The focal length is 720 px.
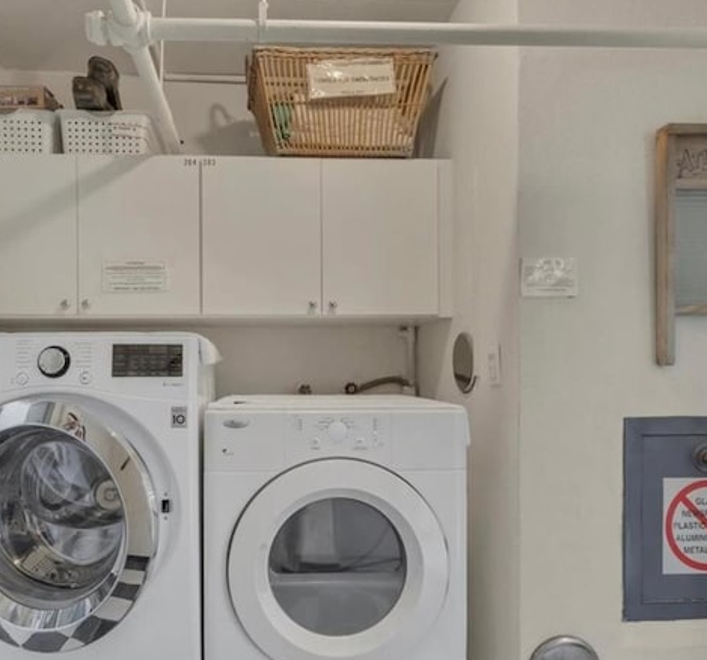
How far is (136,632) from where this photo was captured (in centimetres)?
172

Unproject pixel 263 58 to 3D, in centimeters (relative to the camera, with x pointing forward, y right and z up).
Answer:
(234, -29, 86)

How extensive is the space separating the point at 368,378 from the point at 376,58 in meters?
1.20

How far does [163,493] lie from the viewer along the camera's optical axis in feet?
5.73

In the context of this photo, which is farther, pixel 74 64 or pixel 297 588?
pixel 74 64

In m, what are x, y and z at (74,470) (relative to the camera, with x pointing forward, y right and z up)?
(1.88, -0.73, -0.37)

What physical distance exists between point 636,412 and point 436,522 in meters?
0.59

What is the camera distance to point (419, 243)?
7.99 ft

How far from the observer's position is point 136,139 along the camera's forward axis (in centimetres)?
244

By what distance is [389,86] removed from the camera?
2.36 metres

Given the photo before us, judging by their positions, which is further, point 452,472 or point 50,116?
point 50,116

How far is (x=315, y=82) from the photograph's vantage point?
234cm

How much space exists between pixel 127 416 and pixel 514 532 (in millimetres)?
1016

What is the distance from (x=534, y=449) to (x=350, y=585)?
59 cm

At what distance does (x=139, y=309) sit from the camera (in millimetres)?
2391

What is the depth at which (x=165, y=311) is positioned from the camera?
240 centimetres

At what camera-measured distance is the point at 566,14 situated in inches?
73.4

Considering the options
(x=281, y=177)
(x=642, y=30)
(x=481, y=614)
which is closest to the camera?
(x=642, y=30)

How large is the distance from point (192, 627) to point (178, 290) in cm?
110

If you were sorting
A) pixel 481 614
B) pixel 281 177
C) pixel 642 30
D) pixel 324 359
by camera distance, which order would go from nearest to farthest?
pixel 642 30 < pixel 481 614 < pixel 281 177 < pixel 324 359

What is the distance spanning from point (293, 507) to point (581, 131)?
120cm

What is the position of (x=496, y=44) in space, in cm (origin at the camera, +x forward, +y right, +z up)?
(167, 33, 65)

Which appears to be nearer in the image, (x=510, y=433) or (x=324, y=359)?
(x=510, y=433)
